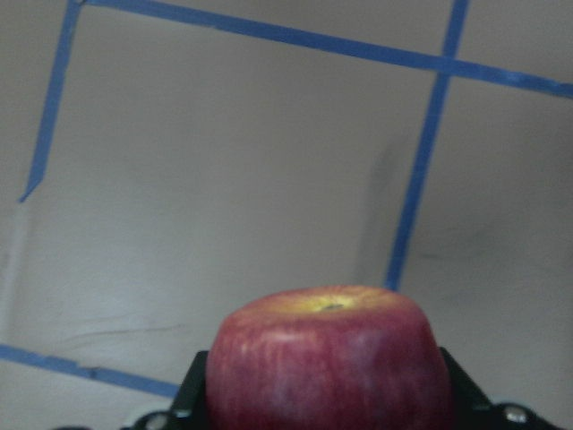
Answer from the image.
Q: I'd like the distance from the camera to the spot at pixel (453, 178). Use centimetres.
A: 26.3 centimetres
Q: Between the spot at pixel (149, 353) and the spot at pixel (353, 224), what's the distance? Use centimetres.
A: 15.7 centimetres
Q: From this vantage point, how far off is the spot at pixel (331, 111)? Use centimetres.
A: 26.5 centimetres
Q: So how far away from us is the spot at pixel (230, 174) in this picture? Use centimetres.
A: 26.8 centimetres
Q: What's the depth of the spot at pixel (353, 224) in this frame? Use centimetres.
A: 26.6 centimetres
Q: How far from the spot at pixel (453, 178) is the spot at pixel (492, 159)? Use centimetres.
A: 2.7 centimetres
